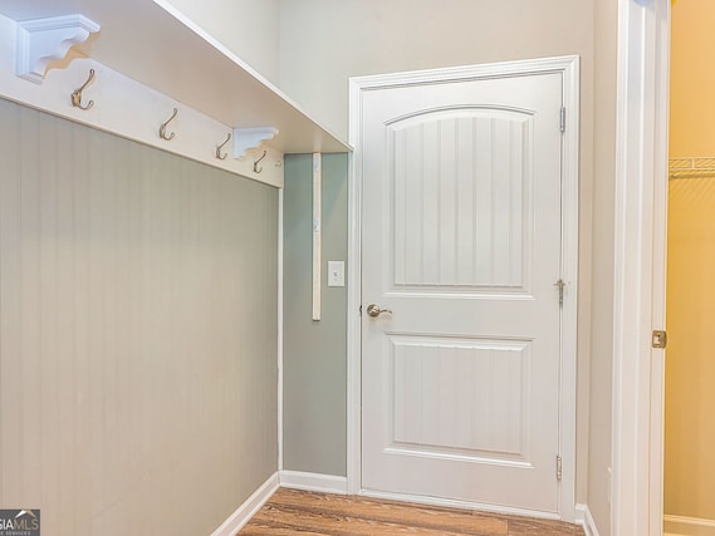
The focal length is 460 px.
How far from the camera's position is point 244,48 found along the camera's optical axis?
2.10 m

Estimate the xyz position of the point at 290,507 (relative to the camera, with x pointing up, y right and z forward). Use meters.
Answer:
(-1.14, -0.31, 2.18)

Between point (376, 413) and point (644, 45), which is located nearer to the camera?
point (644, 45)

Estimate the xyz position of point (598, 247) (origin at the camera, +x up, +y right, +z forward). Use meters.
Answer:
(0.08, 0.99, 1.87)

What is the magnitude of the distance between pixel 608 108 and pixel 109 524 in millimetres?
2153

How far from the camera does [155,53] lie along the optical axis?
1.14m

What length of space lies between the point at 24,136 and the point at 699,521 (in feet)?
8.93

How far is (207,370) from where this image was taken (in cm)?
177

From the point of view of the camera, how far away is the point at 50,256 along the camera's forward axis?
1.13 meters

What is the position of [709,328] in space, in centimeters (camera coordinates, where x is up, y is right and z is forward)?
(-25, 145, 188)

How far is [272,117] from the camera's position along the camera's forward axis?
1689 mm

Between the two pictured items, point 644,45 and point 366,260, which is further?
point 366,260

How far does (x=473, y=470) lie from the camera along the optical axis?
218 cm

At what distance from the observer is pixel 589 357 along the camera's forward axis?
2.02 metres

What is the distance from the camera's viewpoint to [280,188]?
7.70ft

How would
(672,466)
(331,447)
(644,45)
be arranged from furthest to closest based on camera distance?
(331,447) → (672,466) → (644,45)

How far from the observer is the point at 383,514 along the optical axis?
6.99 ft

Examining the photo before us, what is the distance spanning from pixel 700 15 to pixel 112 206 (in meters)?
2.33

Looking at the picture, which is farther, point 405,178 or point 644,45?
point 405,178

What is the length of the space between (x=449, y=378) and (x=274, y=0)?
6.88 ft

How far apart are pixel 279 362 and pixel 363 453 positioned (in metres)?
0.63

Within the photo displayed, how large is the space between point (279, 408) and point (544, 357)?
4.36 ft

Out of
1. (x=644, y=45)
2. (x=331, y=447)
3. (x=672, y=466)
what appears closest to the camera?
(x=644, y=45)
